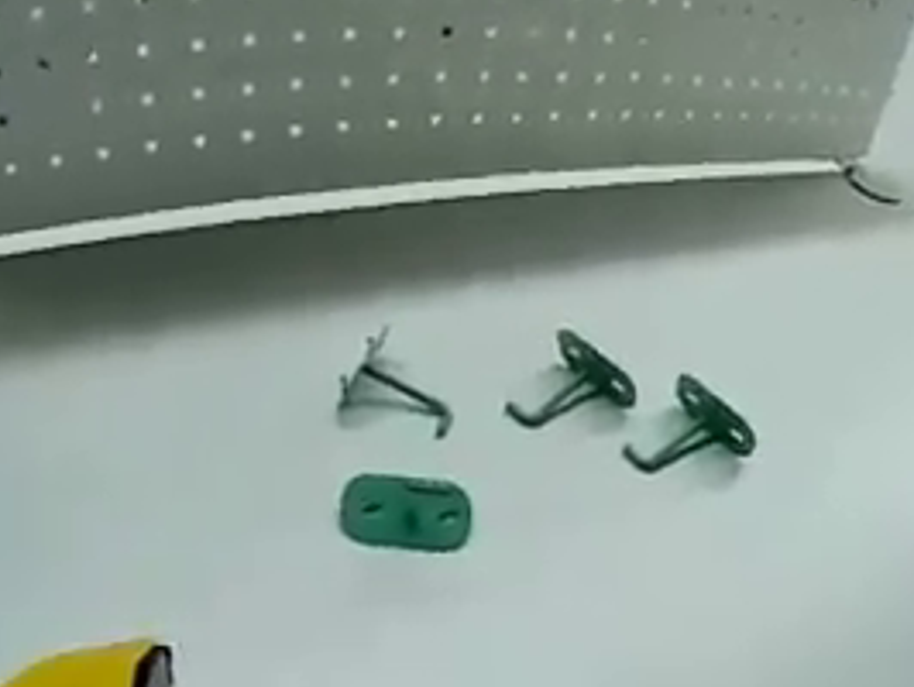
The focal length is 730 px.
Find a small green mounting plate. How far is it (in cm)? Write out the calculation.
Location: (386, 510)
Endpoints: (340, 508), (471, 519)
Size in the image = √((471 - 340)² + (519 - 508)²) = 131 px
Real size ≈ 4.5 cm
Distance = focal length · real size / size in the image = 730 · 4.5 / 131 = 25.1 cm
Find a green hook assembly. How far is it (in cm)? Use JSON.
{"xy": [599, 379], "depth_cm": 30.2}
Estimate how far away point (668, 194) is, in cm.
47.9
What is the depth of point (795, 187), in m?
0.53
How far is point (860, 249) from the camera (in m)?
0.47
